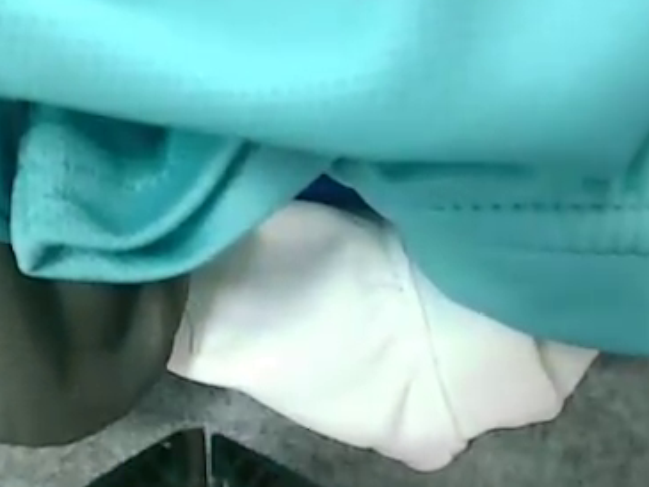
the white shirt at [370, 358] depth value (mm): 147
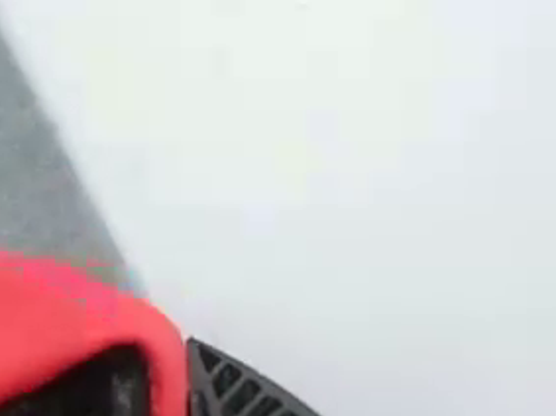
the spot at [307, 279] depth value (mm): 495
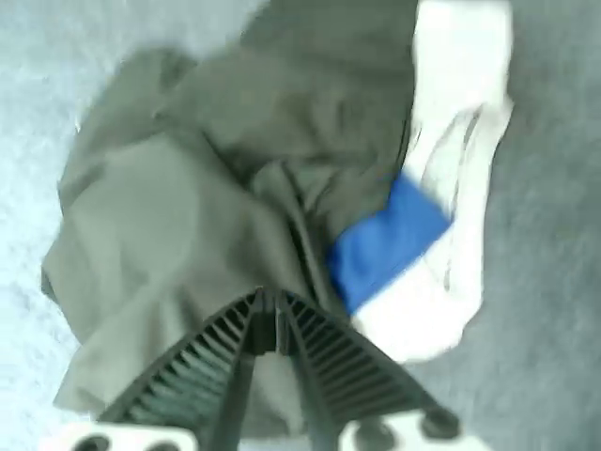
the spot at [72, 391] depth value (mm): 246
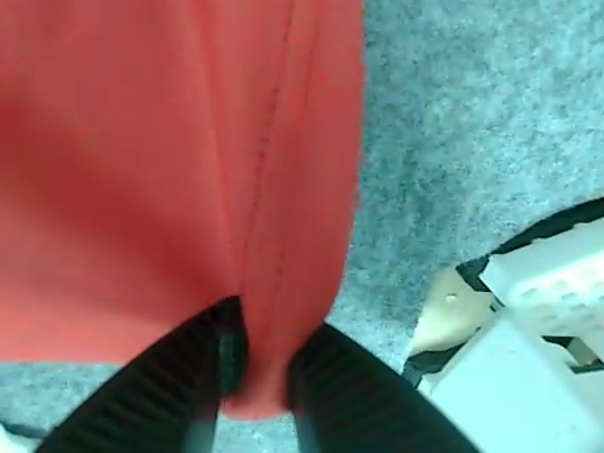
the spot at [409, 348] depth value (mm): 217
